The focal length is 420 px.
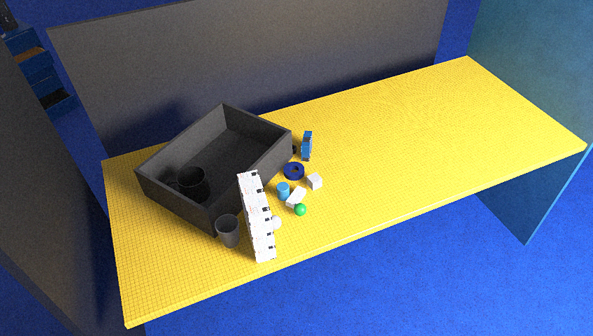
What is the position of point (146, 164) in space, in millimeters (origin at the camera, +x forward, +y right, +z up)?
(1271, -457, 10)

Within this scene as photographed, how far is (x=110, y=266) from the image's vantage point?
144.7cm

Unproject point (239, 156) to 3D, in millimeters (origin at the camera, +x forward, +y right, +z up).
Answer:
(1442, -197, 40)

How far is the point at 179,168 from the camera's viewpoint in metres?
1.408

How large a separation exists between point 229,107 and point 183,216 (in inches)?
16.66

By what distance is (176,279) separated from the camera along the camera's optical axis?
1126 millimetres

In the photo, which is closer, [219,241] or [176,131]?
[219,241]

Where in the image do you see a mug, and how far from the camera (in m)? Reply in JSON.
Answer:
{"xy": [192, 179], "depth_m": 1.341}

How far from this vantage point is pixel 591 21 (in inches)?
51.14

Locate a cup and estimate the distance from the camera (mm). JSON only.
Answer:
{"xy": [228, 226], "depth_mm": 1193}

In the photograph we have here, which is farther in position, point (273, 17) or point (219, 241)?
point (273, 17)

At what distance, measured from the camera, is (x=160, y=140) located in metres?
1.756

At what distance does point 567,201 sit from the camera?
204.5 centimetres

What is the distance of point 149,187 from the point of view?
4.143ft

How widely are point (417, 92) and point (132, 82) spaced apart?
1.096 m

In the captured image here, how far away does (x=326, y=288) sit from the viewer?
176.6cm

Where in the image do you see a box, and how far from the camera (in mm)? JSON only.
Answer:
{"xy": [257, 215], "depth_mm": 1011}

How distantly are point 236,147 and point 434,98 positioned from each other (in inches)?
31.43

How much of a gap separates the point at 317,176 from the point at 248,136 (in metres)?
0.326

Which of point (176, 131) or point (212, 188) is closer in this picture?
point (212, 188)
